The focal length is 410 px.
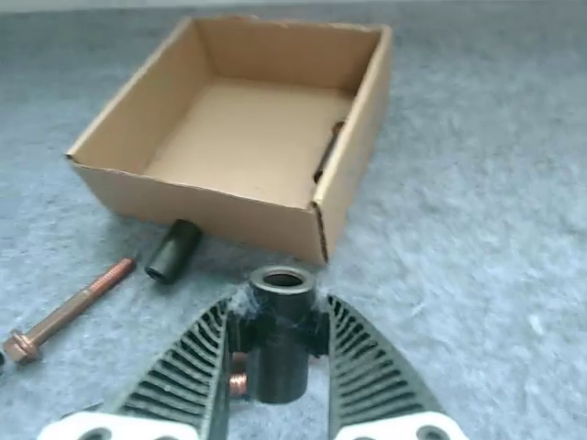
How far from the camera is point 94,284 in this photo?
232 millimetres

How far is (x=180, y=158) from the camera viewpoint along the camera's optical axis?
29.3 centimetres

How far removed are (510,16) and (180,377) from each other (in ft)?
1.241

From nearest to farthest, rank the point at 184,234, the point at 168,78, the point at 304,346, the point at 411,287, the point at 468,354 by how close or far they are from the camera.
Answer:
the point at 304,346 < the point at 468,354 < the point at 411,287 < the point at 184,234 < the point at 168,78

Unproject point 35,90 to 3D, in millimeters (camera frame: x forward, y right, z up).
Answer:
(381, -247, 120)

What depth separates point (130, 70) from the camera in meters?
0.377

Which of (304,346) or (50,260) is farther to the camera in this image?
(50,260)

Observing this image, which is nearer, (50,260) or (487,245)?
(487,245)

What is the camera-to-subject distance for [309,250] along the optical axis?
0.718ft

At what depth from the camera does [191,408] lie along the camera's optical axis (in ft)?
0.262

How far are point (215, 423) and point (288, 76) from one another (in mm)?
280

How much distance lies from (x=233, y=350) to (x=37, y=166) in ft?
0.931

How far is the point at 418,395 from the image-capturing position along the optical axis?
0.272 feet

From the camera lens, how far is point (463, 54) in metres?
0.321

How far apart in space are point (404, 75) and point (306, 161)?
112mm

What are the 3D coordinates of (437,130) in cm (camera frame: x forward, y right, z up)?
(27.8, 8.9, 6.0)

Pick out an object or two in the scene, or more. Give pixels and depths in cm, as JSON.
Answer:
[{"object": "black sleeve", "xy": [280, 344], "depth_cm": 11.1}]

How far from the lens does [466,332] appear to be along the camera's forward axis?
0.643 feet
